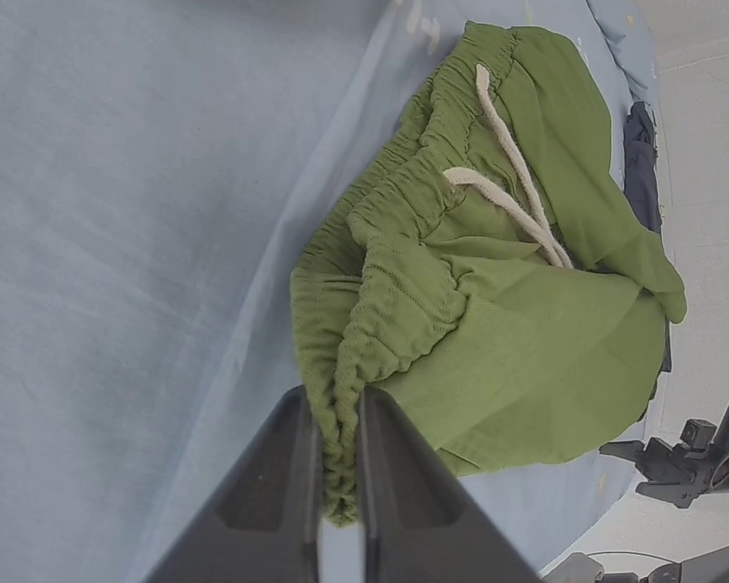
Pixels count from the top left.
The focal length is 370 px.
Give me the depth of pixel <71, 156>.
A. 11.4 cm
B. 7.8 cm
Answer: B.
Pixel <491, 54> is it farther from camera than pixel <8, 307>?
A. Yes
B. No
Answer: A.
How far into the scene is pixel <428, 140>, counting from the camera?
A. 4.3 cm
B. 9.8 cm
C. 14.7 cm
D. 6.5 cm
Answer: C.
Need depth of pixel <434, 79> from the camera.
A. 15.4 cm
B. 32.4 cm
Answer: A.
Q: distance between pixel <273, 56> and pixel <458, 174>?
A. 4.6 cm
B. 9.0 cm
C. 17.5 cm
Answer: B.
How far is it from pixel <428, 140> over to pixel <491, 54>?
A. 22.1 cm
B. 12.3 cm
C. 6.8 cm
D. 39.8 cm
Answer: C.
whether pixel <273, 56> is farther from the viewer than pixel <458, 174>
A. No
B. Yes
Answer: A.
